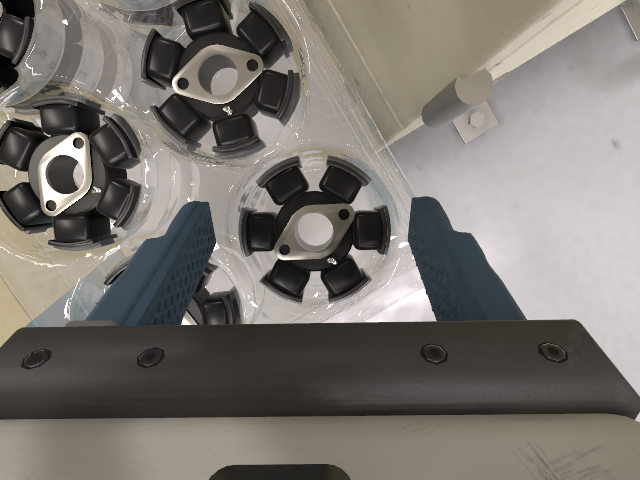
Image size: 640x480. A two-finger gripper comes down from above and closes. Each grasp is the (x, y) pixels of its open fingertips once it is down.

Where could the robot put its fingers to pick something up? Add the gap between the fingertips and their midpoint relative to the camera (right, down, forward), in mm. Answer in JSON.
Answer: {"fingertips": [[233, 200], [397, 254]], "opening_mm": 90, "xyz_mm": [-2, -7, 207]}

